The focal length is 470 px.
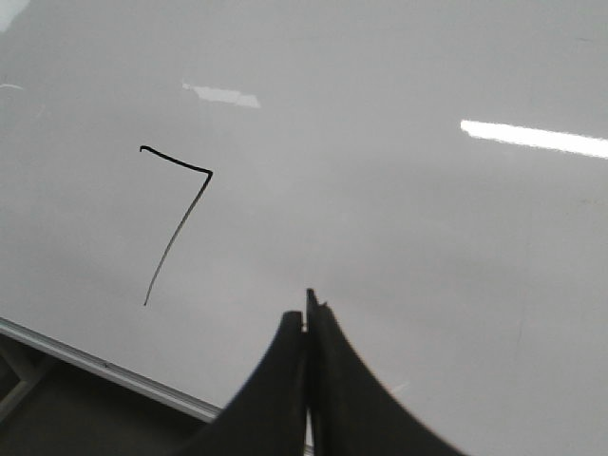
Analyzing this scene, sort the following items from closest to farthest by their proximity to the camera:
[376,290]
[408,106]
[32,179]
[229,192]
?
[408,106] < [376,290] < [229,192] < [32,179]

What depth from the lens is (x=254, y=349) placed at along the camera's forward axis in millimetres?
422

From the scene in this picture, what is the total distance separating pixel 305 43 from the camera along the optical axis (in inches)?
14.47

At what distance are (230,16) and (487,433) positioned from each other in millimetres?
385

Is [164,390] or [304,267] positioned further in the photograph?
[164,390]

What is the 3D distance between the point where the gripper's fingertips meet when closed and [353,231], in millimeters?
258

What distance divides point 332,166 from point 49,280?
13.44 inches

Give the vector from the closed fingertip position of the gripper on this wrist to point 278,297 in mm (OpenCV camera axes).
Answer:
(-22, 38, 289)

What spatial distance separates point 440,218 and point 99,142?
332 millimetres

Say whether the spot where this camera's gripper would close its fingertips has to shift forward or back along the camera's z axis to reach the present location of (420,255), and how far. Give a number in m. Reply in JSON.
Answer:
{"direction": "forward", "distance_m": 0.236}

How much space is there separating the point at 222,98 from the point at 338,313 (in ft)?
0.676

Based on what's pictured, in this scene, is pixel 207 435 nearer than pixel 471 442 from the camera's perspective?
Yes

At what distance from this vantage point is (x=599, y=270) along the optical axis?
310mm

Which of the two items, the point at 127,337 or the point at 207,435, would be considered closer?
the point at 207,435

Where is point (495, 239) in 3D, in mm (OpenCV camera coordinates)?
(137, 16, 331)

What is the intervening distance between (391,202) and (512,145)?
0.091 meters

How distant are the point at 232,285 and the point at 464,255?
20.1 centimetres

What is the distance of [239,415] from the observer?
2.81 inches

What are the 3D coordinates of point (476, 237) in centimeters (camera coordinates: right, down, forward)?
(12.6, 1.4, 33.6)

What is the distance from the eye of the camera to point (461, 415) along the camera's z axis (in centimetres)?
35.8

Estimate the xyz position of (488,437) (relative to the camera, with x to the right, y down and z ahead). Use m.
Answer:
(0.140, 0.165, 0.353)

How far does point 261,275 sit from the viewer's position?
40.9 centimetres

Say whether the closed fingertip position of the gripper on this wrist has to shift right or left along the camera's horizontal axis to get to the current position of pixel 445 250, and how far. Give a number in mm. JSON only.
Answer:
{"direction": "right", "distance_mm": 103}

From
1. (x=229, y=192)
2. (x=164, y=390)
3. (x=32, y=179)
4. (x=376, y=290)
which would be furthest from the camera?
(x=32, y=179)

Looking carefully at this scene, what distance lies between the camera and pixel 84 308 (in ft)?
1.616

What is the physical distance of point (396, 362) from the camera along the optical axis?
37.2cm

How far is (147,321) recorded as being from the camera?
465mm
